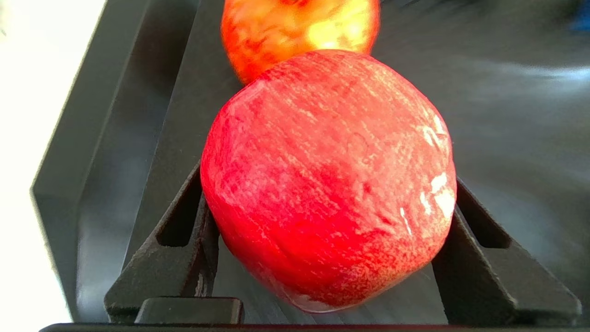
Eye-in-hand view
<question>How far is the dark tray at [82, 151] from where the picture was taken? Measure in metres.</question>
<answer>0.155</answer>
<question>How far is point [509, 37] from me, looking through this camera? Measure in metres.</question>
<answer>0.189</answer>
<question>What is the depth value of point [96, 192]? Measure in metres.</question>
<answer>0.156</answer>
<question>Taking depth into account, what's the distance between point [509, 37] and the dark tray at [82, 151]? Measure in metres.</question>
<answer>0.259</answer>
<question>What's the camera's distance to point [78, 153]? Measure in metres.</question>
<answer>0.155</answer>
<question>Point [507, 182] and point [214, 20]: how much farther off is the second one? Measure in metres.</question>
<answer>0.047</answer>
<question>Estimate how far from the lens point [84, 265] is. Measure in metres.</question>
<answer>0.154</answer>
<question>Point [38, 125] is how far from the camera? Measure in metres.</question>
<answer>0.207</answer>
